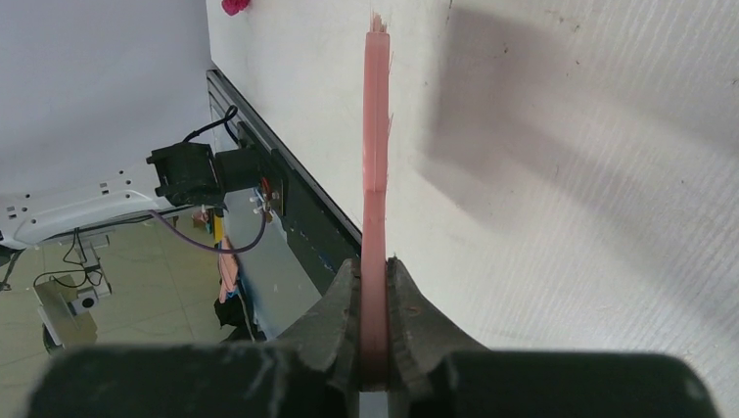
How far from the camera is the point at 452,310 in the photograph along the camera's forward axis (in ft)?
1.080

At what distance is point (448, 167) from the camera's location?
0.295 metres

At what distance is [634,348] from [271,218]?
0.574 metres

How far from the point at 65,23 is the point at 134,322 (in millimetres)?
2679

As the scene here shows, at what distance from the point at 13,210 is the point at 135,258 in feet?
10.060

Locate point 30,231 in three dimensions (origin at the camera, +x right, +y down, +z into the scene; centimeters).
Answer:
(-42.9, 2.9, 54.0)

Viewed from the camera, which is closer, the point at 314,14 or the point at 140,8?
the point at 314,14

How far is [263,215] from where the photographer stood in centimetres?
72.4

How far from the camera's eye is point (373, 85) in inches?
6.34

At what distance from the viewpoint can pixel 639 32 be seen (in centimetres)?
17.4

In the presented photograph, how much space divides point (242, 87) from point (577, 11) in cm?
56.6

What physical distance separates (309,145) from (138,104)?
50.7 cm

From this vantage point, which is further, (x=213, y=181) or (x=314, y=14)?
(x=213, y=181)

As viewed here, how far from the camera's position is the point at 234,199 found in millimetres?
906

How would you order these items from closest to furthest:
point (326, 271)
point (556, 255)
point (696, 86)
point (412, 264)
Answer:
point (696, 86)
point (556, 255)
point (412, 264)
point (326, 271)

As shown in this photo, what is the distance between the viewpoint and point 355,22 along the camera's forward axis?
1.159ft

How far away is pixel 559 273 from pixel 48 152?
89.8 cm

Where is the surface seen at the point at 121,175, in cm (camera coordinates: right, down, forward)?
(-33.0, -4.4, 56.8)

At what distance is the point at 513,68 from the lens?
232 mm

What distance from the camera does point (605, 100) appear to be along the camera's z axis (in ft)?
0.629

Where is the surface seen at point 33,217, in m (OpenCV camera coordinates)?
(-0.422, 0.011, 0.537)

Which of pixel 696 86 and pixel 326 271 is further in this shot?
pixel 326 271

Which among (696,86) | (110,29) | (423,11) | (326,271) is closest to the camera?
(696,86)
